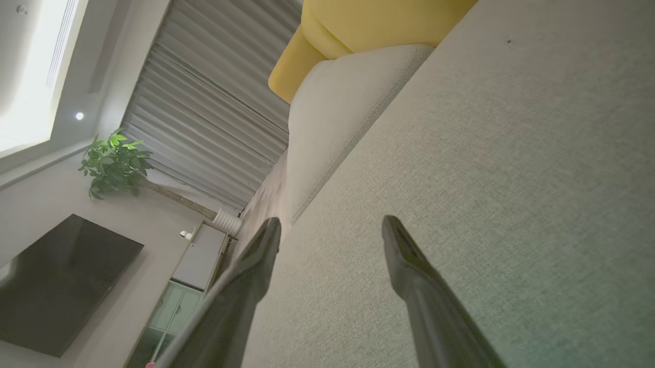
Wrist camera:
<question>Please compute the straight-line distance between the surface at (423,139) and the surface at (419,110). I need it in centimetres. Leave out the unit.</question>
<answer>6.1</answer>
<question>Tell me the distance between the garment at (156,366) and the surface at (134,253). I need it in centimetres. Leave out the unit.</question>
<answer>garment not visible</answer>
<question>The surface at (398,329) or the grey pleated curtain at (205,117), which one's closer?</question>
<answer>surface at (398,329)</answer>
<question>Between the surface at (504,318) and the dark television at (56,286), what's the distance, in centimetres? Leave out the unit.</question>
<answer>296.2</answer>
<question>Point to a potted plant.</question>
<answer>(115,163)</answer>
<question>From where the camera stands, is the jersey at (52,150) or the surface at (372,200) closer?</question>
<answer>no jersey visible</answer>
